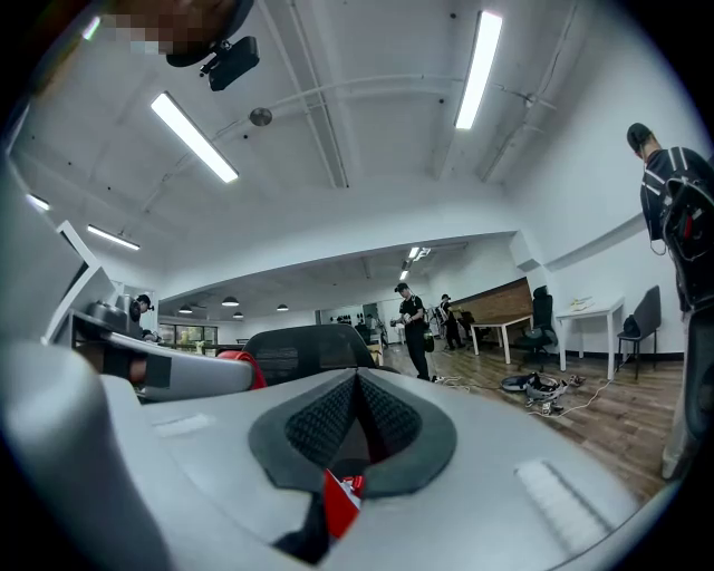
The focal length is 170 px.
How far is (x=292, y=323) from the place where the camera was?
511.0 cm

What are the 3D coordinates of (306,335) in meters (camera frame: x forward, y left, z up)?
(0.445, 0.137, -0.135)

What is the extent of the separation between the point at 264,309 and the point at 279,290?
81.3 cm

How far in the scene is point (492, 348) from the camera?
3.275m

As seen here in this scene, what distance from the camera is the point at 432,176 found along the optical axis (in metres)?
2.468

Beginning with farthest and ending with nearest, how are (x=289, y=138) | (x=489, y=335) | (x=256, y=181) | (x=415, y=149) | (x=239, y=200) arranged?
1. (x=489, y=335)
2. (x=239, y=200)
3. (x=256, y=181)
4. (x=415, y=149)
5. (x=289, y=138)

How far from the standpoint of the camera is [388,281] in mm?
5610

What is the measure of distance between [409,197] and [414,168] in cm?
59.3

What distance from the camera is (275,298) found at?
5.285 metres

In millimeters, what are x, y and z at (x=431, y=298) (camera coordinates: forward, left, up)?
(6085, -2872, -456)

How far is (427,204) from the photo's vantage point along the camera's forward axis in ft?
7.790

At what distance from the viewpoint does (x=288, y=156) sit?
6.656 feet

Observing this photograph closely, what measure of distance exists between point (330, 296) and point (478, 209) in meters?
4.583

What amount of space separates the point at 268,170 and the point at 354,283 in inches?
160.13

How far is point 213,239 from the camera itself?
2800mm

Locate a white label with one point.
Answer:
(339,502)

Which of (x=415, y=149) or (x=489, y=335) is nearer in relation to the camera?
(x=415, y=149)
